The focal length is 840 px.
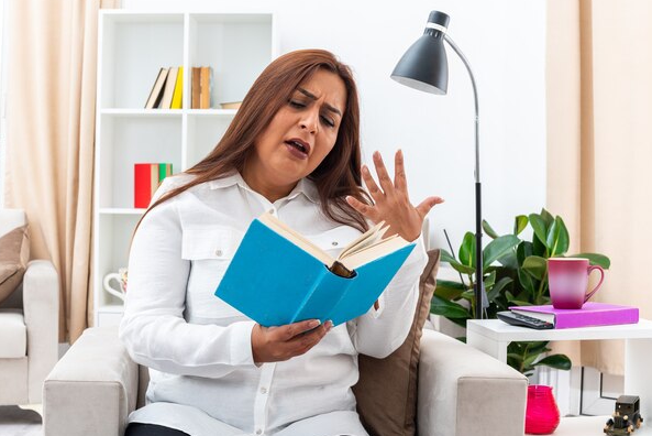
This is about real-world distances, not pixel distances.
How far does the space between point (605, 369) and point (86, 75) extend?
2.59 metres

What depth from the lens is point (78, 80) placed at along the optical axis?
156 inches

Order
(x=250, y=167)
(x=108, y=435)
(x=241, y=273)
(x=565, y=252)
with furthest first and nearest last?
(x=565, y=252), (x=250, y=167), (x=108, y=435), (x=241, y=273)

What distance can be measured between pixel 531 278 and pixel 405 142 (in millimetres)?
1094

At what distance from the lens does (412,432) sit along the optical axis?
5.60ft

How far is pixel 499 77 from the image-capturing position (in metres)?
3.84

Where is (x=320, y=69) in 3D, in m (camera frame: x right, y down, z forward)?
(-0.01, -0.30, 1.69)

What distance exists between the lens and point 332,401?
1.58 metres

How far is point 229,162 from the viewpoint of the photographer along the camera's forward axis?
5.54 feet

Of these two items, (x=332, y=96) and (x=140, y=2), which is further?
(x=140, y=2)

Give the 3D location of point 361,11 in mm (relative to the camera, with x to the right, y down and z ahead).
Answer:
(163, -954, 3908)

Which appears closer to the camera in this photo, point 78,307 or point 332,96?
point 332,96

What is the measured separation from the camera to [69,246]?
3.95 metres

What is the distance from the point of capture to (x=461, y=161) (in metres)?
3.90

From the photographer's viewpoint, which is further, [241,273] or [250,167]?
[250,167]

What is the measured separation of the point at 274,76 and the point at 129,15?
2374 millimetres

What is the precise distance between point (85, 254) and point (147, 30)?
1.09 m

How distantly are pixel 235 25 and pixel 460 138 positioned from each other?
3.84 feet

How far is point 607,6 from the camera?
3.06m

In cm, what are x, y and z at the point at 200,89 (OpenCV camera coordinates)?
(-56, -58, 379)

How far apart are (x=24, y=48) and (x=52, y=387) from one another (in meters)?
2.89

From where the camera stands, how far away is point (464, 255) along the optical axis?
3120 mm

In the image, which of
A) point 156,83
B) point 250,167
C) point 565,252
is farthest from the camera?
point 156,83
